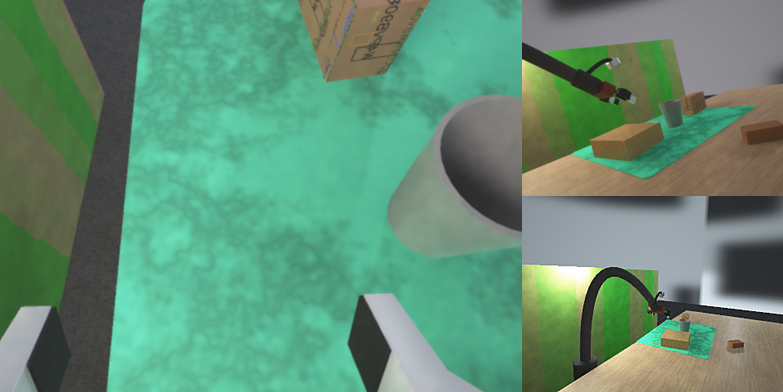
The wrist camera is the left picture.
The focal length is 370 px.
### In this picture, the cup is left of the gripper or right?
Going by the photo, right.

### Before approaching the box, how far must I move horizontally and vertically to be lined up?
Shift it 9.2 centimetres right and 7.3 centimetres up.

